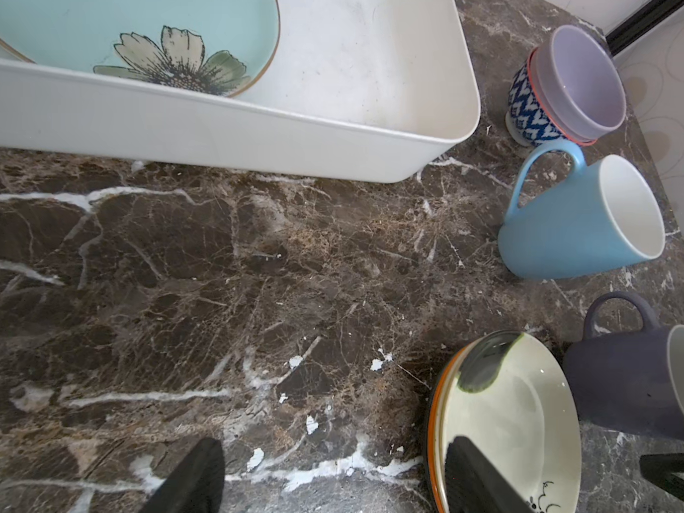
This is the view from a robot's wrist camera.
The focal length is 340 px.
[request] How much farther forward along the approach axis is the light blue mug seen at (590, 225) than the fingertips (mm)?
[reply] 178 millimetres
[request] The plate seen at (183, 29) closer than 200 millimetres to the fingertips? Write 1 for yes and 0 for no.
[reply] 0
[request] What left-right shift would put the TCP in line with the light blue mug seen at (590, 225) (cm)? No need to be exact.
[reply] right 20 centimetres
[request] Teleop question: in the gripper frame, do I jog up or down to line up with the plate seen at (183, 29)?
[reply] up
